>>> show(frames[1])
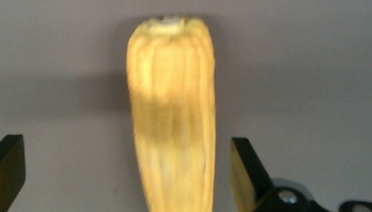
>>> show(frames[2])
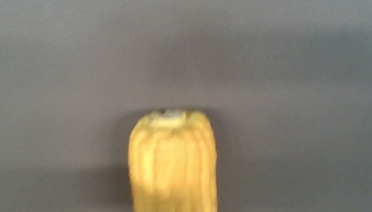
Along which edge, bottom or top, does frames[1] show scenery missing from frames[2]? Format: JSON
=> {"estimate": "bottom"}
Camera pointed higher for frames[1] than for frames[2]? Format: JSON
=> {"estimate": "no"}
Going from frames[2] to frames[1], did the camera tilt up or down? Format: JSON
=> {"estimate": "down"}
